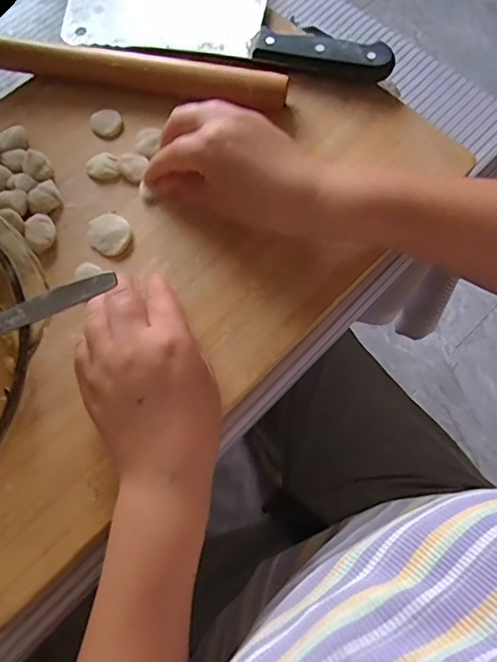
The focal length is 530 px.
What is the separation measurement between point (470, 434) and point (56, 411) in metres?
0.958

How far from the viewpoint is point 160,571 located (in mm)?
275

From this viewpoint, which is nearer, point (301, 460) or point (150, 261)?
point (150, 261)

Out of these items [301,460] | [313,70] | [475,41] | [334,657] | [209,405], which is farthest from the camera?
[475,41]

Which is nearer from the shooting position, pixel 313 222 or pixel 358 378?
pixel 313 222

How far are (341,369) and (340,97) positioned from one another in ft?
0.928

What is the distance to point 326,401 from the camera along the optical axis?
57.3 centimetres

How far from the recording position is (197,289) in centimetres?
37.2

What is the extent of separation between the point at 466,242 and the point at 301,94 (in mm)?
192

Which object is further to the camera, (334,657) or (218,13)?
(218,13)

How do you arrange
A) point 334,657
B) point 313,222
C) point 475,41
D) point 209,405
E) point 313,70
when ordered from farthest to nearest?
point 475,41, point 313,70, point 313,222, point 209,405, point 334,657

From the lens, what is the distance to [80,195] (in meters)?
0.396

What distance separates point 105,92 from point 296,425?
37.0 cm

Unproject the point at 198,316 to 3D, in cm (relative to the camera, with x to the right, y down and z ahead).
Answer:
(-3.4, -1.0, 36.6)

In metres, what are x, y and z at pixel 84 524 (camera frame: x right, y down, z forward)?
(-0.100, 0.118, 0.318)

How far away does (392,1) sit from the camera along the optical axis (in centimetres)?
157.5

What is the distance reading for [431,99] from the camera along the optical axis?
491mm

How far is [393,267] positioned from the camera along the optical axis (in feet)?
1.188

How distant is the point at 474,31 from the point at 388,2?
0.261 metres

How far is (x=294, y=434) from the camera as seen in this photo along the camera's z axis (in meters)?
0.573

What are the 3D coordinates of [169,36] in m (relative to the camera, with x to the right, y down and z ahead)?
(-0.066, -0.247, 0.450)

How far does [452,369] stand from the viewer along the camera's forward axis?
3.822 ft

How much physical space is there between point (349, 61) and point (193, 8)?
5.70 inches
